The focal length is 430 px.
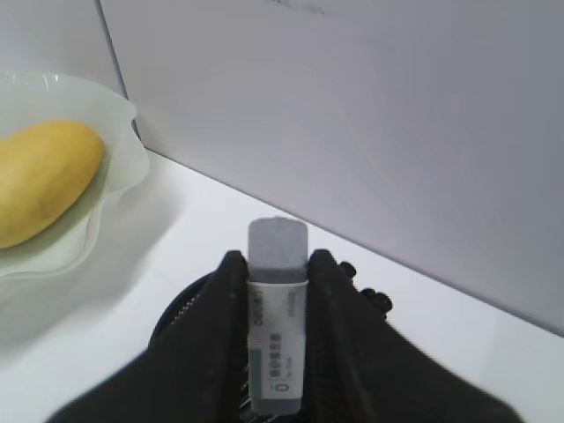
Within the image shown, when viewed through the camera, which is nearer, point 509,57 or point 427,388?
point 427,388

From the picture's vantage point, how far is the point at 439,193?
25.2 cm

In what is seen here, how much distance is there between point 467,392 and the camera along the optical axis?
61 mm

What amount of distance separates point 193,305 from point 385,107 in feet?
0.568

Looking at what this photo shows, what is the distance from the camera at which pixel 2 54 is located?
1.340 ft

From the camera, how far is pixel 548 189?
215mm

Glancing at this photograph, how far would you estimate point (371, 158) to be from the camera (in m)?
0.260

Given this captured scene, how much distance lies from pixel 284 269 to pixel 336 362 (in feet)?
0.119

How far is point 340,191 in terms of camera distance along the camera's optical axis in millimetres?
296

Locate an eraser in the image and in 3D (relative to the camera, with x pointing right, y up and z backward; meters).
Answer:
[277, 327], at (-0.002, -0.035, -0.114)

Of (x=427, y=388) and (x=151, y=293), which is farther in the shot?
(x=151, y=293)

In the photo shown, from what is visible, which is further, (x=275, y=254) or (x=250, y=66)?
(x=250, y=66)

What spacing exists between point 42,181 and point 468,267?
0.291 metres

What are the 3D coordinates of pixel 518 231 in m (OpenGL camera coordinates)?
(0.130, -0.020, -0.242)

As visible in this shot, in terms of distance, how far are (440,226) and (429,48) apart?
11.7cm

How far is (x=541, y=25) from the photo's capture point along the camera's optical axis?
0.552 feet

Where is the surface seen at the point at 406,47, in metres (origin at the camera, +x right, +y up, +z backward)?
(0.057, 0.069, -0.202)

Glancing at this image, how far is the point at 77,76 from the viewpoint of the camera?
367 mm
